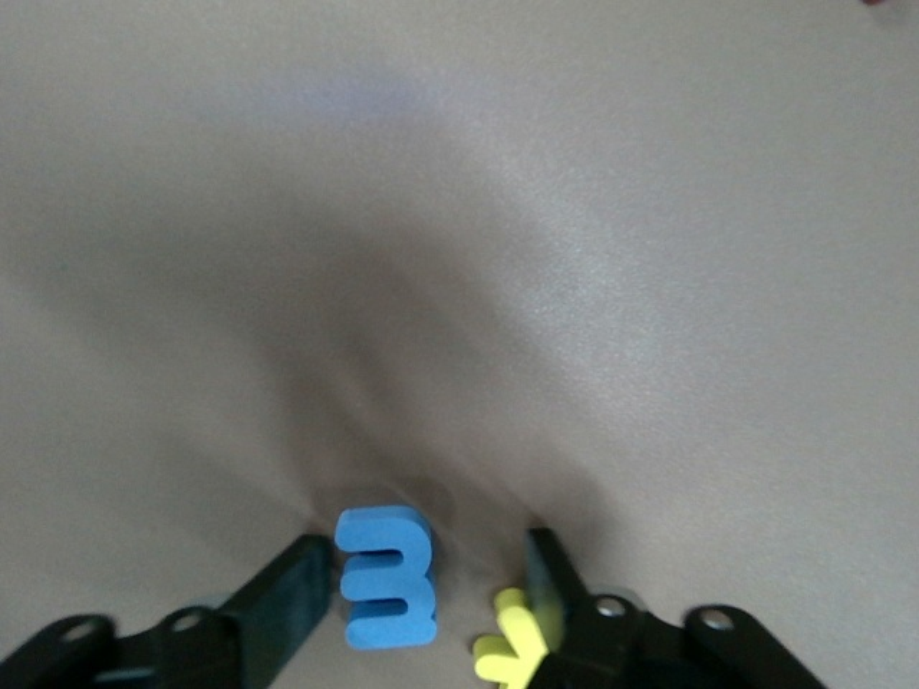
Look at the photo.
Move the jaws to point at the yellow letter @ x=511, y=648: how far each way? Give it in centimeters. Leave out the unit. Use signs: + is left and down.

[-2.4, +2.0]

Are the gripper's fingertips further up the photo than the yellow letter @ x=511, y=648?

yes

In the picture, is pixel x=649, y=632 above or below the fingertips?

below

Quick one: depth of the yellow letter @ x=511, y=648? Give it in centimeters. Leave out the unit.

14.9

